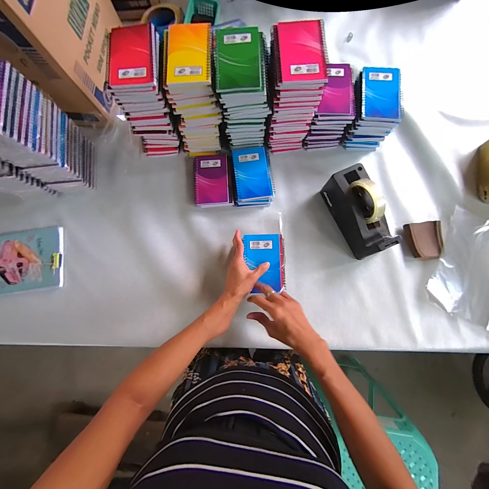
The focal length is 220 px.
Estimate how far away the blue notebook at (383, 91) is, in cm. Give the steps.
Edge pixels: (381, 67), (381, 121)
Real size ≈ 12.3 cm
Size in pixels = 121 - 67 = 54 px
Depth = focal length × real size / size in pixels = 220 × 12.3 / 54 = 50.1 cm
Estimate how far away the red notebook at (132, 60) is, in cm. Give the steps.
Edge pixels: (133, 24), (133, 87)
Real size ≈ 11.7 cm
Size in pixels = 87 - 24 = 63 px
Depth = focal length × real size / size in pixels = 220 × 11.7 / 63 = 40.9 cm
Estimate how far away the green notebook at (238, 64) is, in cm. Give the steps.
Edge pixels: (238, 27), (238, 91)
Real size ≈ 11.8 cm
Size in pixels = 91 - 27 = 64 px
Depth = focal length × real size / size in pixels = 220 × 11.8 / 64 = 40.6 cm
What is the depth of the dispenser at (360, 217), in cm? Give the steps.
Edge pixels: (341, 170), (381, 251)
Real size ≈ 20.8 cm
Size in pixels = √((381 - 341)² + (251 - 170)²) = 90 px
Depth = focal length × real size / size in pixels = 220 × 20.8 / 90 = 50.8 cm
